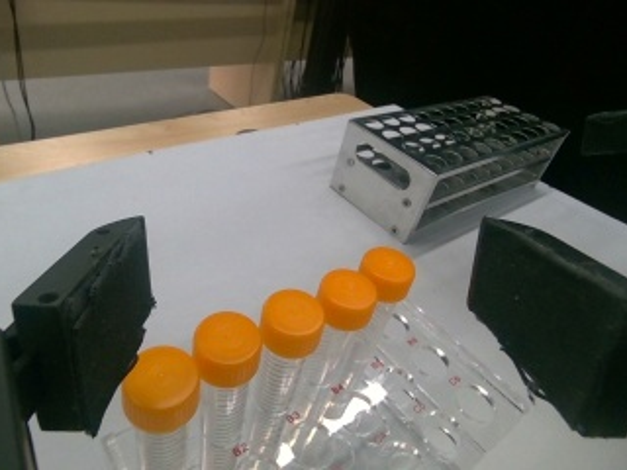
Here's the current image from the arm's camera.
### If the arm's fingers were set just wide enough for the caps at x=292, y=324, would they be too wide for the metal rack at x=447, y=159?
no

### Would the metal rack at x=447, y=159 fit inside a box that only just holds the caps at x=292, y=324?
no

